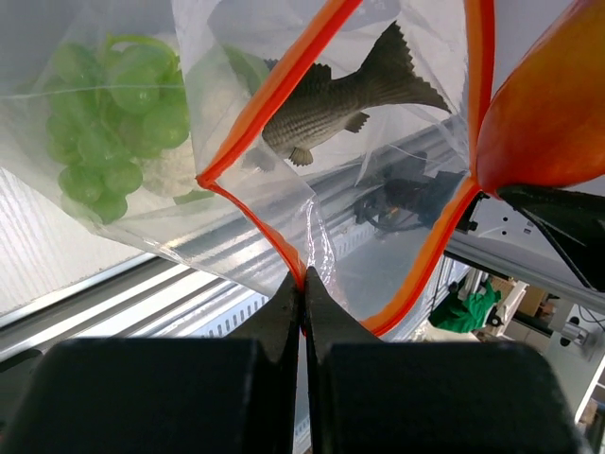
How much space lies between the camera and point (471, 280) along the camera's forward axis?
4.510 feet

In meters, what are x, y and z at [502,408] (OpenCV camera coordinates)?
(0.017, 0.015, 0.031)

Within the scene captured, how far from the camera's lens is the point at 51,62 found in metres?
0.216

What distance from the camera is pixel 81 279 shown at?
0.292 metres

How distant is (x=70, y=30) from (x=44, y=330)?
218 mm

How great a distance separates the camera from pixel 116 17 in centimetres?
24.1

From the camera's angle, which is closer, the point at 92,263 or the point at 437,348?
the point at 437,348

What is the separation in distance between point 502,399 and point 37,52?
0.925 feet

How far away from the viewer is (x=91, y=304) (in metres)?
0.306

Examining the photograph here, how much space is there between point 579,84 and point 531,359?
4.56 inches

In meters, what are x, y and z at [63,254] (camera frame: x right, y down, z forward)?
(-0.182, 0.019, 0.275)

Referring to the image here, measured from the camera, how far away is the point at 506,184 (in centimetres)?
14.0

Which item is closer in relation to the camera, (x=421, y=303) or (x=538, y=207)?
(x=538, y=207)

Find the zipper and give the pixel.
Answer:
(269,98)

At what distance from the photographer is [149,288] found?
1.124 ft

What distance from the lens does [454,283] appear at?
1182 mm

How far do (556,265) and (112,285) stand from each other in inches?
32.51

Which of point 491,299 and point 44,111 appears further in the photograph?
point 491,299
